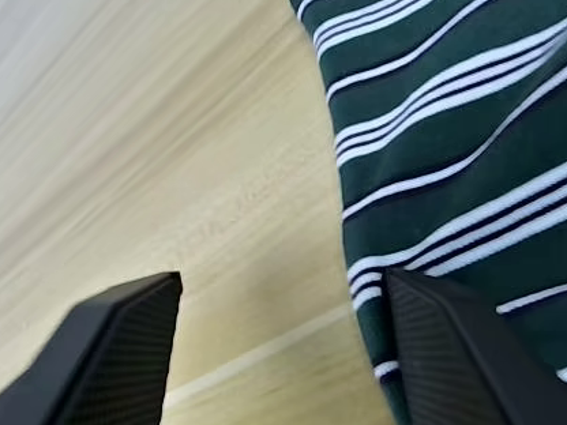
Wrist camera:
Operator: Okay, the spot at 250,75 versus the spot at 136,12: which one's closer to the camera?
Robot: the spot at 250,75
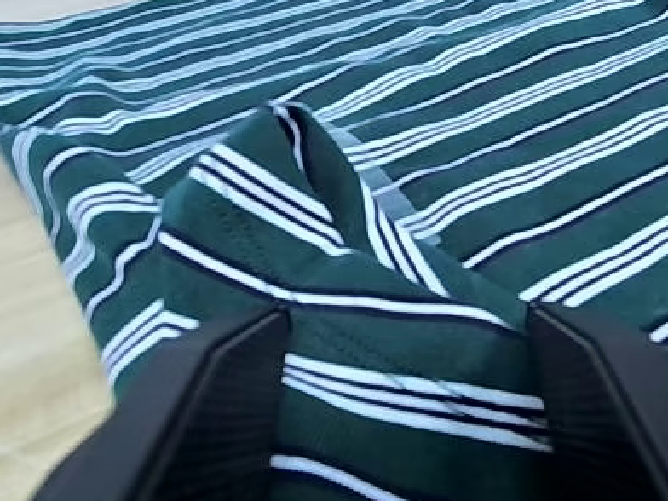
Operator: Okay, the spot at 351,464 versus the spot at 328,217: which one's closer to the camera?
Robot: the spot at 351,464
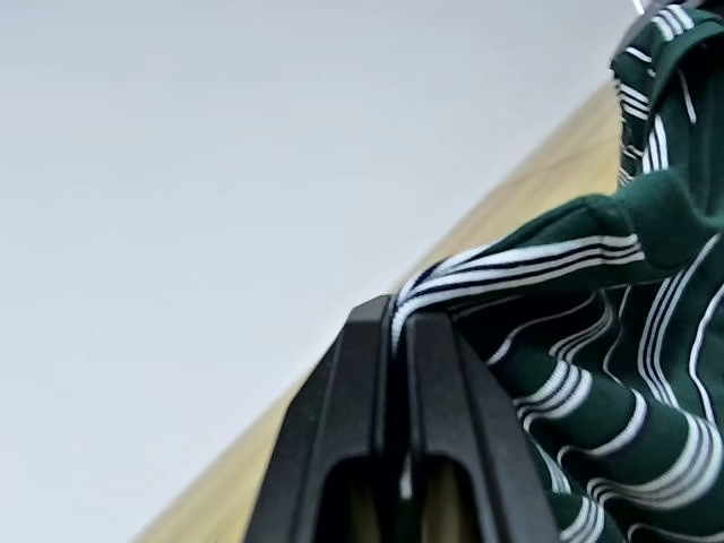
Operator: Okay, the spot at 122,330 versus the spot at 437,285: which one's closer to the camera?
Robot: the spot at 437,285
